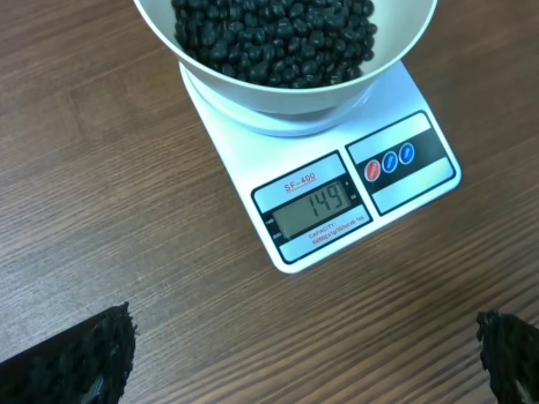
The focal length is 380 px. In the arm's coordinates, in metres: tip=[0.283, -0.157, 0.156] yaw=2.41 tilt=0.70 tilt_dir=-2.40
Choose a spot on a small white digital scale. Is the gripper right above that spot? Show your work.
Small white digital scale: at (327, 184)
Where the gripper would land: (294, 302)
Error right in the image: about 0.021 m
Error up in the image: about 0.079 m
Image right, in the arm's axes = (cos(yaw), sin(yaw)) = (cos(2.41), sin(2.41)) = (-0.744, 0.668)
Image up, in the arm's axes = (-sin(yaw), cos(yaw)) = (-0.668, -0.744)
Move = error right * image right + error up * image up = 0.021 * (-0.744, 0.668) + 0.079 * (-0.668, -0.744) = (-0.068, -0.045) m
New position = tip + move = (0.283, -0.157) + (-0.068, -0.045) = (0.215, -0.202) m
Length of the move = sqrt((-0.068)^2 + (-0.045)^2) = 0.082 m
Lined up (within 0.02 m)? 0.082 >= 0.02, so no
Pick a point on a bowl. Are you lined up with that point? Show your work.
Bowl: at (404, 6)
Where the gripper would land: (294, 302)
Error right in the image: about 0.061 m
Error up in the image: about 0.182 m
Image right, in the arm's axes = (cos(yaw), sin(yaw)) = (cos(2.41), sin(2.41)) = (-0.744, 0.668)
Image up, in the arm's axes = (-sin(yaw), cos(yaw)) = (-0.668, -0.744)
Move = error right * image right + error up * image up = 0.061 * (-0.744, 0.668) + 0.182 * (-0.668, -0.744) = (-0.167, -0.095) m
New position = tip + move = (0.283, -0.157) + (-0.167, -0.095) = (0.116, -0.252) m
Length of the move = sqrt((-0.167)^2 + (-0.095)^2) = 0.192 m
Lined up (within 0.02 m)? 0.192 >= 0.02, so no
